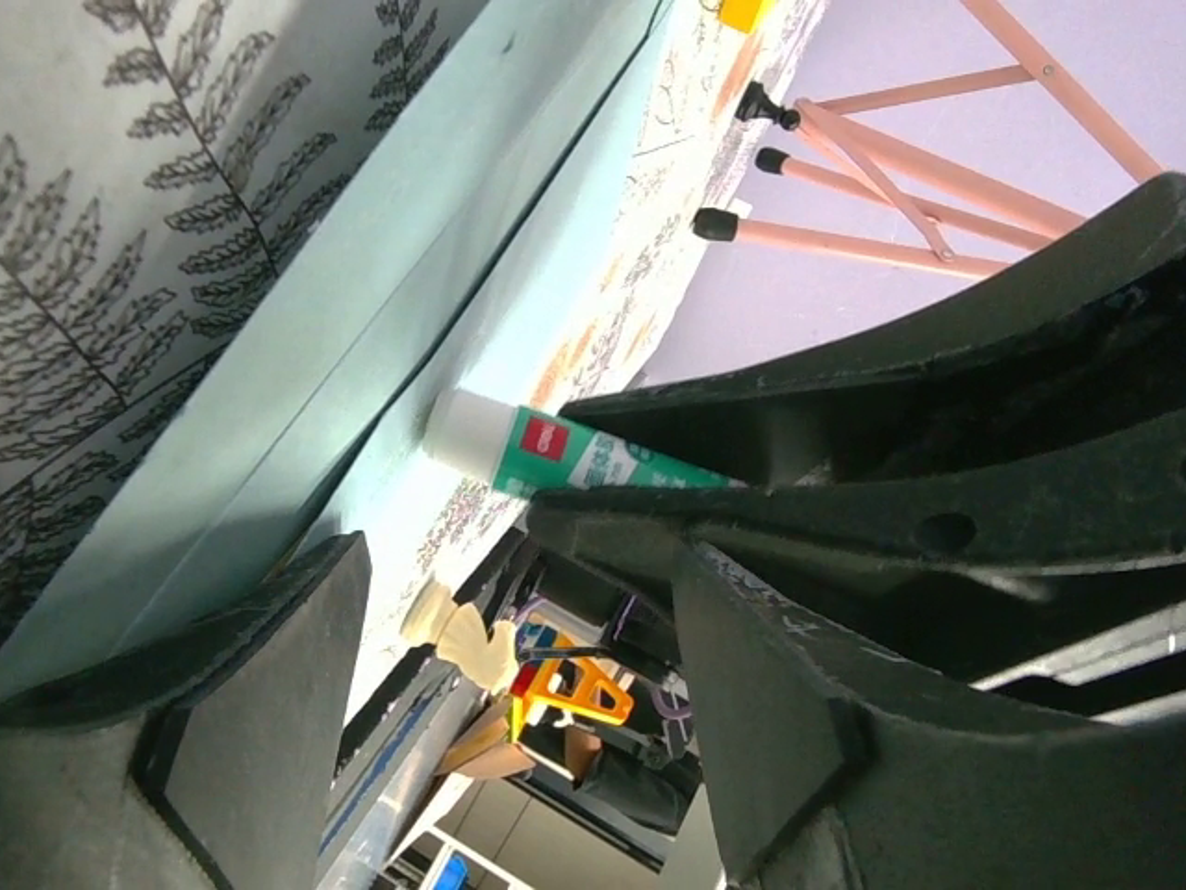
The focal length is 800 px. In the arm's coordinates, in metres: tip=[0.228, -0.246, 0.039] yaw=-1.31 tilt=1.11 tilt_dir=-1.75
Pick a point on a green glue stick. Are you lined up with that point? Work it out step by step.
Green glue stick: at (519, 449)
Going straight down, the gripper lands at: (370, 474)
Error right in the picture ≈ 0.020 m
Error up in the picture ≈ -0.006 m, ignoring height (the point only appears above the landing spot because of the viewpoint)
Picture right, in the arm's axes = (cos(yaw), sin(yaw)) = (cos(-1.31), sin(-1.31)) = (0.258, -0.966)
Picture up, in the arm's axes = (-sin(yaw), cos(yaw)) = (0.966, 0.258)
Move = error right · picture right + error up · picture up = 0.020 · (0.258, -0.966) + (-0.006) · (0.966, 0.258) = (-0.001, -0.021) m
Target = tip + move = (0.228, -0.246) + (-0.001, -0.021) = (0.227, -0.267) m
Length of the move = √((-0.001)² + (-0.021)²) = 0.021 m
Lined up (within 0.02 m)? 0.021 ≥ 0.02, so no
